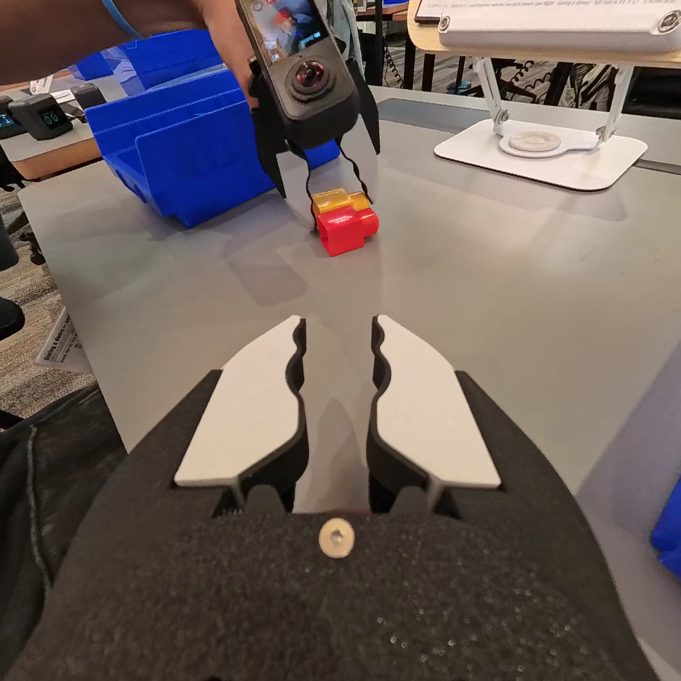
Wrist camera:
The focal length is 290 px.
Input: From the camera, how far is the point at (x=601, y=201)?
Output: About 12.0 inches.
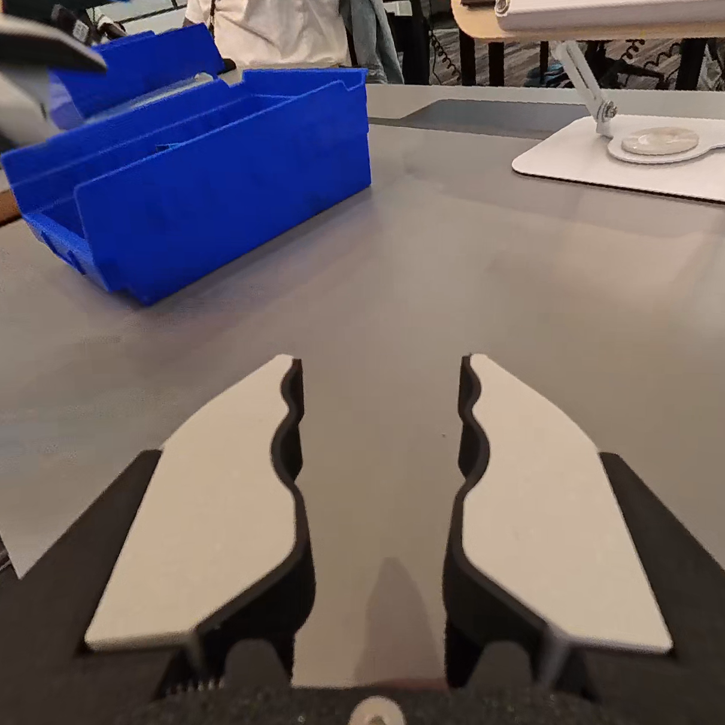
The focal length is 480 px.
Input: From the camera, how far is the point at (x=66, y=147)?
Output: About 19.8 inches.
